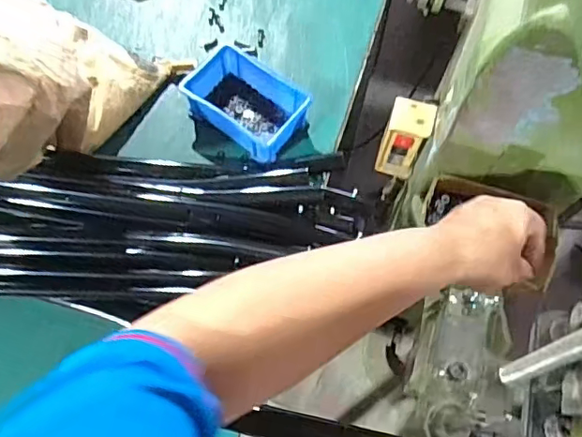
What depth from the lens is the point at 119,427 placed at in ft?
0.774

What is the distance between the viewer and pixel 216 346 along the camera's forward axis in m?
0.295

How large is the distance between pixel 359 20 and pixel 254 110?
214 mm

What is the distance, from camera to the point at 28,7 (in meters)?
0.545

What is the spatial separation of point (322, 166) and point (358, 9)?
264 millimetres

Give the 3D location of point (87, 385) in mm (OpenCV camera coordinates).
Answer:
(-91, 75, 244)

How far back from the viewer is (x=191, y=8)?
809 millimetres

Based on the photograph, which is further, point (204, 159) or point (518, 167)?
point (204, 159)

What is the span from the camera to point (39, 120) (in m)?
0.484

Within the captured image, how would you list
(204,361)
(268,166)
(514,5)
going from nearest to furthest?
(204,361), (514,5), (268,166)

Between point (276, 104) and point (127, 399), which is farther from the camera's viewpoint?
point (276, 104)

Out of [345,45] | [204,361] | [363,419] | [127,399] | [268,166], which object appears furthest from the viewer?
[363,419]

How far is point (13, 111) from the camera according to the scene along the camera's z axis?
0.420 meters

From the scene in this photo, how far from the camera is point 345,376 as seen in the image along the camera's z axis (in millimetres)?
1268

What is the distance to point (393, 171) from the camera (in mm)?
723

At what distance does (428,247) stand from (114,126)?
0.485 metres

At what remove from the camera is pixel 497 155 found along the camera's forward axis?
0.542m

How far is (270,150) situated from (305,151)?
0.048m

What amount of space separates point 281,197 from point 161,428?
46.6 cm

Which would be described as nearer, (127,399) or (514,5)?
(127,399)

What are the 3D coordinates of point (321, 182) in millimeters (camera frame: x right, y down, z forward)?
(40, -47, 708)

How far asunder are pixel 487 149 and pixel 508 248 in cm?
16.6

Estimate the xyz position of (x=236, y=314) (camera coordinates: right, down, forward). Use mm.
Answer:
(-31, 54, 309)
